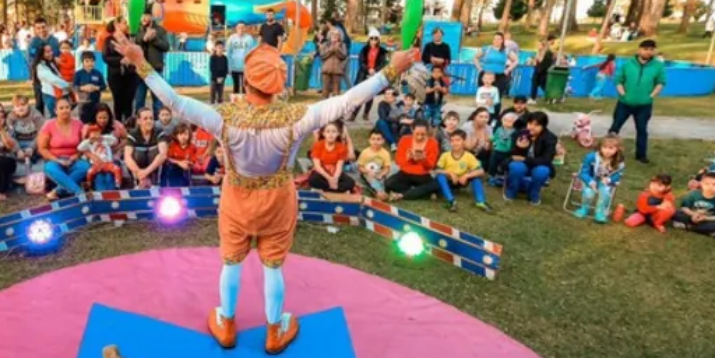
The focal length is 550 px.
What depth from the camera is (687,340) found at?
4822 mm

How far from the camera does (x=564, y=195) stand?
318 inches

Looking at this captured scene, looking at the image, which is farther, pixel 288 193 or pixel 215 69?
pixel 215 69

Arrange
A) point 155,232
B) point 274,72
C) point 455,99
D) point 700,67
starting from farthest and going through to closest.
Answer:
point 700,67 > point 455,99 > point 155,232 > point 274,72

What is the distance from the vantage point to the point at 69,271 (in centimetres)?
440

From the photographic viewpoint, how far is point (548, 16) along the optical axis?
1104 inches

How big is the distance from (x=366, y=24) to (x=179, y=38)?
22.8 meters

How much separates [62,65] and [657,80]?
10.1 m

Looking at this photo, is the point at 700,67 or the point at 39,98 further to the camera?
the point at 700,67

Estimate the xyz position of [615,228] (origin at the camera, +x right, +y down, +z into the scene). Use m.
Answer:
(2.78, 0.53, 7.04)

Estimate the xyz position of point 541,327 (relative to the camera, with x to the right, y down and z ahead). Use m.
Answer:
(1.32, 1.12, 4.69)

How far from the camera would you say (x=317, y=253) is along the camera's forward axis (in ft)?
17.9

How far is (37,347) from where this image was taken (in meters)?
3.47

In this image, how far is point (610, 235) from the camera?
6821 mm

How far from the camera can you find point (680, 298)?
551 cm

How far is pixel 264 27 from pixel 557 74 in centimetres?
782

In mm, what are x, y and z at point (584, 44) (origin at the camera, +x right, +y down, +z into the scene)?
(11251, -7140, 31403)

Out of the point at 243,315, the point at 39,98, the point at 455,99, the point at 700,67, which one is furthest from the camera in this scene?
the point at 700,67

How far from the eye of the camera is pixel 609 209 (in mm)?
7380

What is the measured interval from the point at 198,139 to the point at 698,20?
152 ft

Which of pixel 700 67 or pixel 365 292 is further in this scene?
pixel 700 67

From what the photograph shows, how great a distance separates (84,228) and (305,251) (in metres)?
2.35

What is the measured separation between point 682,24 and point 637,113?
29.3m
